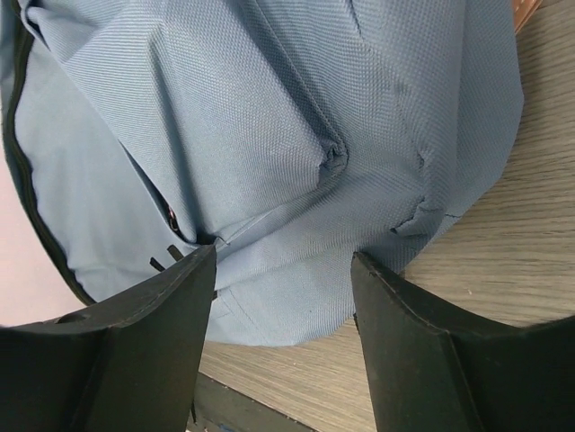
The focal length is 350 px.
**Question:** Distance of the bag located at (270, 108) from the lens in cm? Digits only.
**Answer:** 13

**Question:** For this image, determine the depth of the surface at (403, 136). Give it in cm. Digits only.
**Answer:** 11

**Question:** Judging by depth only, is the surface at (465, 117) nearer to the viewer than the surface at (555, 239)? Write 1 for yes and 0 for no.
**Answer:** 1

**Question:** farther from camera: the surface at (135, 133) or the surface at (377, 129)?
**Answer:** surface at (135, 133)

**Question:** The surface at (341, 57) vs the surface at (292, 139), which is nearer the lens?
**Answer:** surface at (341, 57)

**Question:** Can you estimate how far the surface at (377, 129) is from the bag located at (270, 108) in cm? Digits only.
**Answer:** 4

